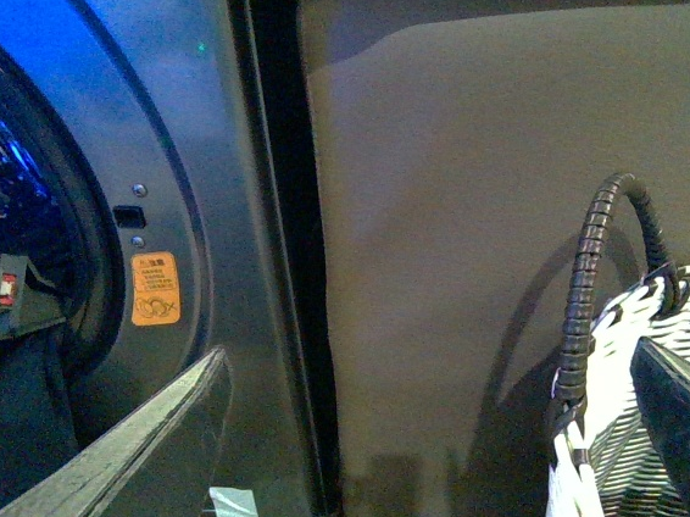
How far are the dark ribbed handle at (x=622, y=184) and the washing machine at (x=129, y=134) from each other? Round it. around 25cm
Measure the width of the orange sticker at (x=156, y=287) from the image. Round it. around 3cm
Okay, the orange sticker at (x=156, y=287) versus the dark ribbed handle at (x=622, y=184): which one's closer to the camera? the dark ribbed handle
